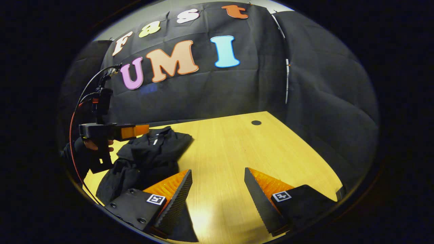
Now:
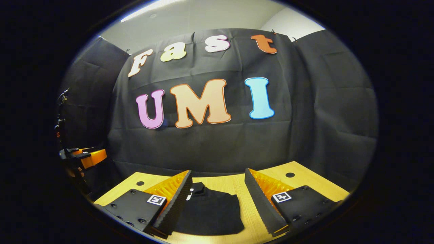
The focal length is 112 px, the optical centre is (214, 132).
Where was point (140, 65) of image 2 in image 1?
[122, 45]
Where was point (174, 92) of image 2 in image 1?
[149, 56]
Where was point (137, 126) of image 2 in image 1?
[123, 90]
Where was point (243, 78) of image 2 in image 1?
[209, 37]
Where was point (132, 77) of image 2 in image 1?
[116, 55]
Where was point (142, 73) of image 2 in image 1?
[124, 49]
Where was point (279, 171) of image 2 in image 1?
[246, 118]
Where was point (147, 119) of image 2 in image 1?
[130, 82]
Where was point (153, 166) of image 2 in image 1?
[139, 122]
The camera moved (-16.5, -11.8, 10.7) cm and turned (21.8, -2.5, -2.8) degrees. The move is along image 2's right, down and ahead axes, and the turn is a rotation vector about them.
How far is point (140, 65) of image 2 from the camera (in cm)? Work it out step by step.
Match in image 1: (122, 45)
Lens distortion: too large to triangulate
Depth ≈ 65.4 cm
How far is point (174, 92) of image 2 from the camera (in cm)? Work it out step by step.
Match in image 1: (149, 56)
Lens distortion: too large to triangulate
Depth ≈ 66.9 cm
